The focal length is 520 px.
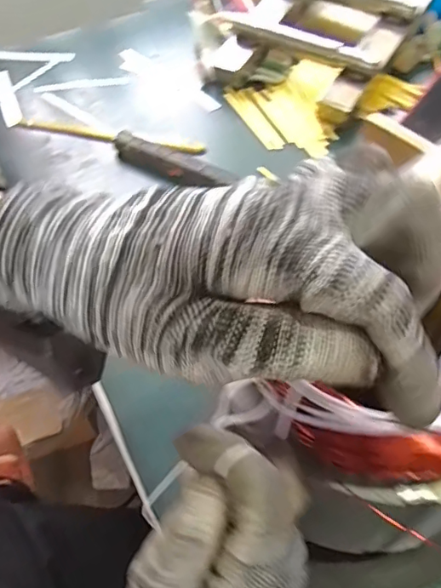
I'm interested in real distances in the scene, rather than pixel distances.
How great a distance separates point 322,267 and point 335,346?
2.2cm

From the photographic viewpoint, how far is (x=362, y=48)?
59.0 cm

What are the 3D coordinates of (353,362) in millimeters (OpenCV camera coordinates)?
(36, 19, 141)

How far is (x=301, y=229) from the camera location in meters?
0.146

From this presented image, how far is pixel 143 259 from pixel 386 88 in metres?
0.550

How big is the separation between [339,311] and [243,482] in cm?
7.7

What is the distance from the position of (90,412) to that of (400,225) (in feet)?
2.479

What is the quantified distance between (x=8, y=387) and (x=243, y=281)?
954 millimetres

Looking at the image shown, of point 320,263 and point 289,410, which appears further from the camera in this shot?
point 289,410

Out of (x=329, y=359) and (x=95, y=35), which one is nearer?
(x=329, y=359)

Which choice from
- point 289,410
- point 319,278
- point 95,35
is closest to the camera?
point 319,278

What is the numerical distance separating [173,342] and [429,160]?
32.7cm

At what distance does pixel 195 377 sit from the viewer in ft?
0.505

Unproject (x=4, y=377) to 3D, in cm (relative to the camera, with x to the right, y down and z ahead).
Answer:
(-41.2, 16.4, 99.8)

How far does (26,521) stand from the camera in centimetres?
47.7

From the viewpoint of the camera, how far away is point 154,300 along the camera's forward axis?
0.489ft

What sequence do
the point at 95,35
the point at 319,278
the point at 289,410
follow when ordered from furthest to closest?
1. the point at 95,35
2. the point at 289,410
3. the point at 319,278

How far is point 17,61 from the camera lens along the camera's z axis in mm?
663

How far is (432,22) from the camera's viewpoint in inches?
25.13

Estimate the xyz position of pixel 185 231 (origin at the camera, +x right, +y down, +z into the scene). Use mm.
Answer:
(-10, -17, 150)

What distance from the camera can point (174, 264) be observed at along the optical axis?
149 mm

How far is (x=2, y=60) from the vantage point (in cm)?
66.7

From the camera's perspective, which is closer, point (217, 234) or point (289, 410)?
point (217, 234)
